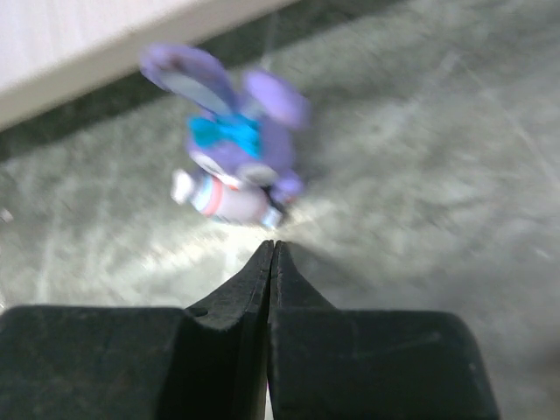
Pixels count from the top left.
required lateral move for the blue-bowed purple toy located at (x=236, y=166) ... left
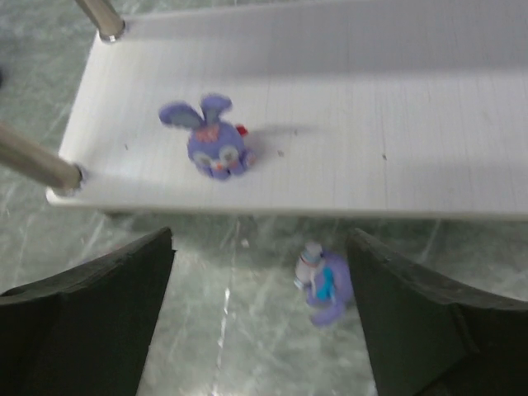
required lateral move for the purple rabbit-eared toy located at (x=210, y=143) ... left
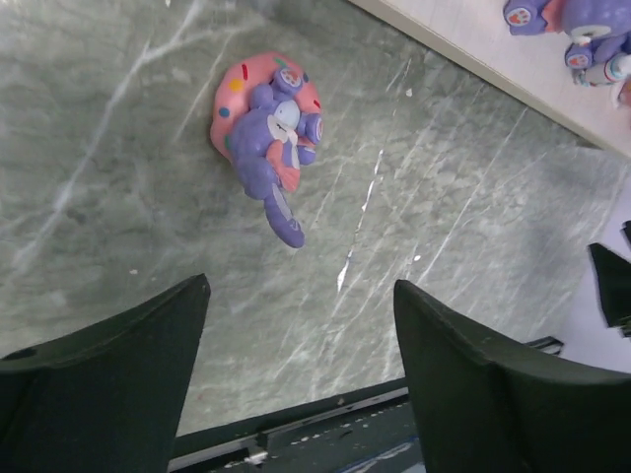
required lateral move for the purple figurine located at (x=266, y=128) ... left
